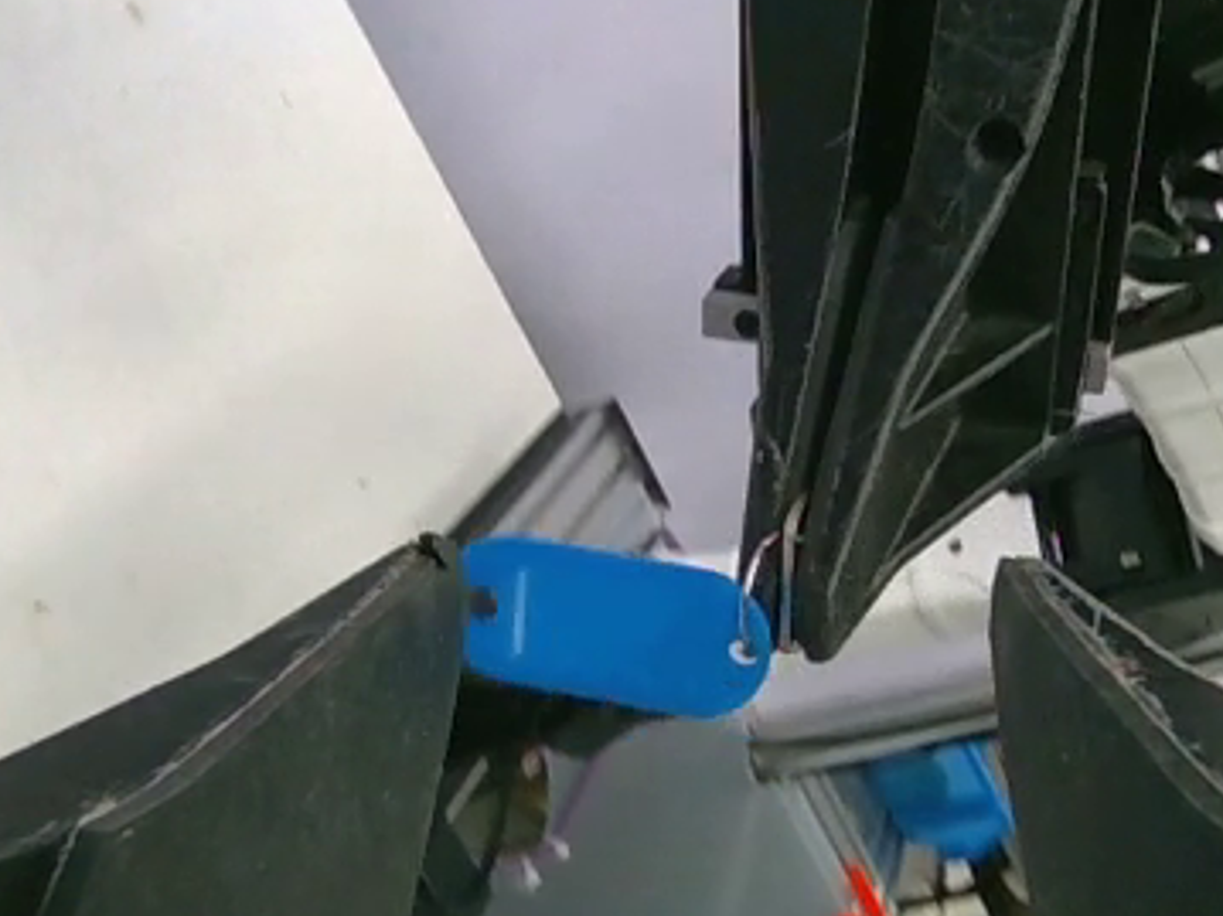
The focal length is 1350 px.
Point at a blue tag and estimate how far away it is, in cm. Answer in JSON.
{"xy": [570, 621], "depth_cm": 18.7}
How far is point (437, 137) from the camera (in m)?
0.911
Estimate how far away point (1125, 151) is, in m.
0.236
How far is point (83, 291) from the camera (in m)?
0.588
